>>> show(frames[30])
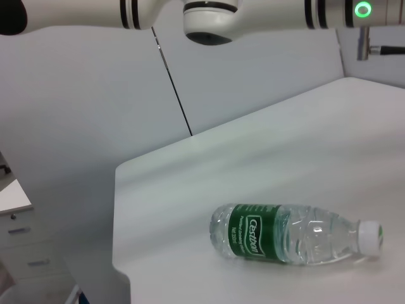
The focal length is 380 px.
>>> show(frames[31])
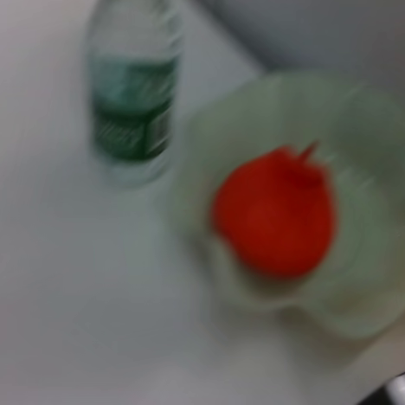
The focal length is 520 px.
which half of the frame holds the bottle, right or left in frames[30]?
right
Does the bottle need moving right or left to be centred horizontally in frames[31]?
right
